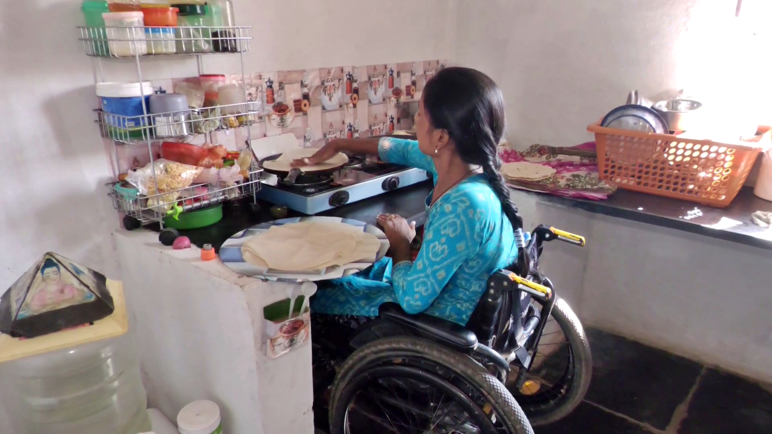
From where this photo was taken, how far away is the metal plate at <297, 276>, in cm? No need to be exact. Approximately 139 centimetres
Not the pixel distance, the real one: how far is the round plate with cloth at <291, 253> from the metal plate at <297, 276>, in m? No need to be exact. Approximately 0.10 metres
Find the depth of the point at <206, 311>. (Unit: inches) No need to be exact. Approximately 58 inches
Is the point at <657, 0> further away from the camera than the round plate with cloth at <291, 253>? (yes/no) Yes
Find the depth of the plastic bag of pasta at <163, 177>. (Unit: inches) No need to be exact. Approximately 63 inches
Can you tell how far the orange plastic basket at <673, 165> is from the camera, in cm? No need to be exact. Approximately 203 centimetres
